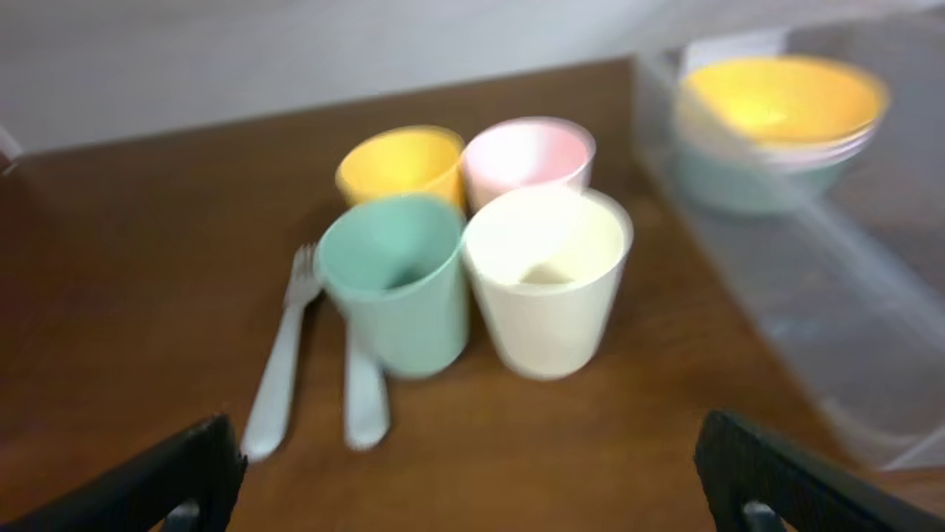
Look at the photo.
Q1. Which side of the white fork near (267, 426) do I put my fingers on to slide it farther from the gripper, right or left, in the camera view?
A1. Right.

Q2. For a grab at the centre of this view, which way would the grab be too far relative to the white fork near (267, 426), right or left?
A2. Right.

